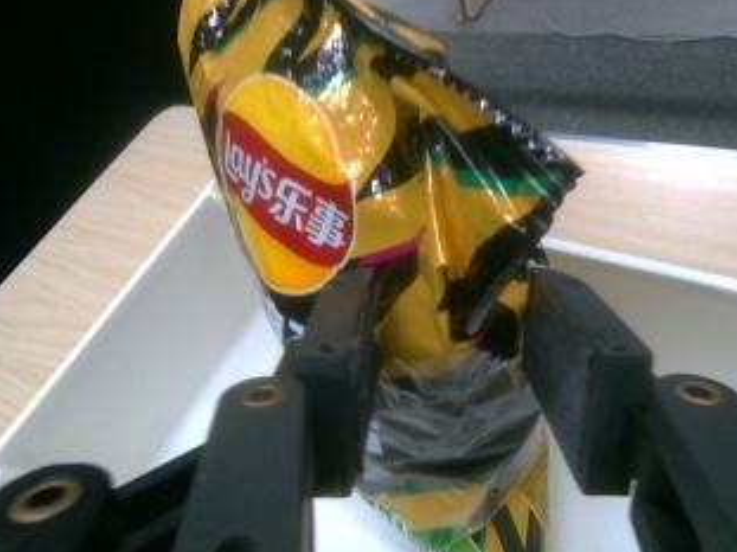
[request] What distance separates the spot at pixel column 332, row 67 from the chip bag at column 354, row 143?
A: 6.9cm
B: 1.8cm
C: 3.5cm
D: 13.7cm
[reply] B
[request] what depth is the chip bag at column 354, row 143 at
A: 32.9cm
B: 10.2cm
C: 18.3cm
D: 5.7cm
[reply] B
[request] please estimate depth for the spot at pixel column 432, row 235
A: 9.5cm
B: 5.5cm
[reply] A
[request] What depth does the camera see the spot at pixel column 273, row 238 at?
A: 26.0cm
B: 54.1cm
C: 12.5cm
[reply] C
